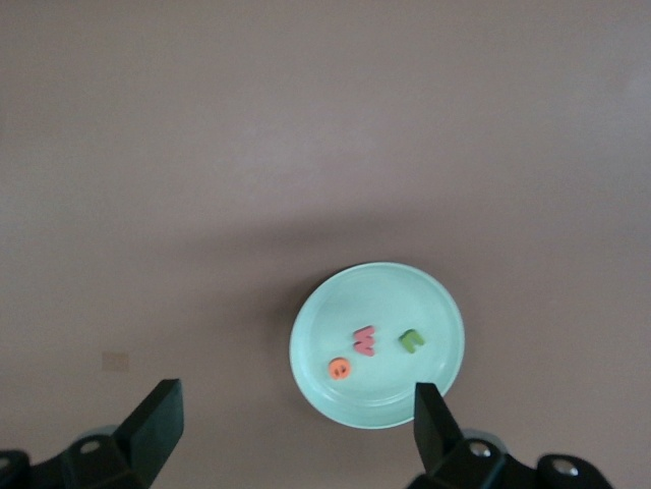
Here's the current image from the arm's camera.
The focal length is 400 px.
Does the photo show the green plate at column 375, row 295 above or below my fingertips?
In the photo, the green plate at column 375, row 295 is above the fingertips.
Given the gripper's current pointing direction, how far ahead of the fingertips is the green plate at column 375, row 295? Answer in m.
0.289 metres or so.
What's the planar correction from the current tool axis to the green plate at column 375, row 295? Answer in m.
The gripper should go 0.069 metres to the right and 0.031 metres down.
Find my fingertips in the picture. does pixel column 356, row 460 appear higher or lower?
In the picture, pixel column 356, row 460 appears lower than the fingertips.
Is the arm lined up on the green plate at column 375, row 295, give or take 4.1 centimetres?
No
